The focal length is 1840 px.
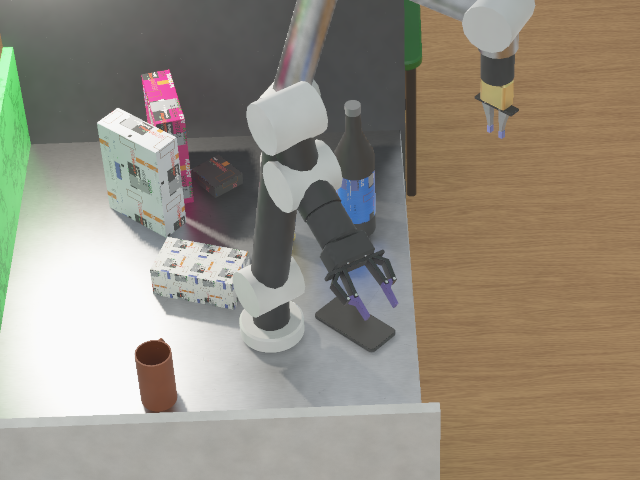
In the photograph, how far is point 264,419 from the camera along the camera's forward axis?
2.776 metres

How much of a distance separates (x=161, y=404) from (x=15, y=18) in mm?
879

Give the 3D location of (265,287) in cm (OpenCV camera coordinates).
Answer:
(-9.7, 8.4, 326.2)

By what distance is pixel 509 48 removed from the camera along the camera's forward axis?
3.243 m

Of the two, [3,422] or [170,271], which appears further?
[170,271]

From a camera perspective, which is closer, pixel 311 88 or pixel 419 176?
pixel 311 88

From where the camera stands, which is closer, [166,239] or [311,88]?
[311,88]

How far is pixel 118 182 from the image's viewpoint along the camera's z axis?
11.806ft

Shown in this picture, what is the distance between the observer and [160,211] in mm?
3557

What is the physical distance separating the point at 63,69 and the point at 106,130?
9.88 inches

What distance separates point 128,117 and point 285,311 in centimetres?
51.9

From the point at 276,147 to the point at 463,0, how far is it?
0.516m

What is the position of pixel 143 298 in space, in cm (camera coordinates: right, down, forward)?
(-33.4, 11.1, 347.2)

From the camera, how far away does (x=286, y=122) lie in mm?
2906

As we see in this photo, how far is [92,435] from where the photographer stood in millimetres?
2794

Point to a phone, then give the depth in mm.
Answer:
(355,325), 3385 mm

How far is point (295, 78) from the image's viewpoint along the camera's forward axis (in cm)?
352.3

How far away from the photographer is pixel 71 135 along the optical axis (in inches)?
150.33
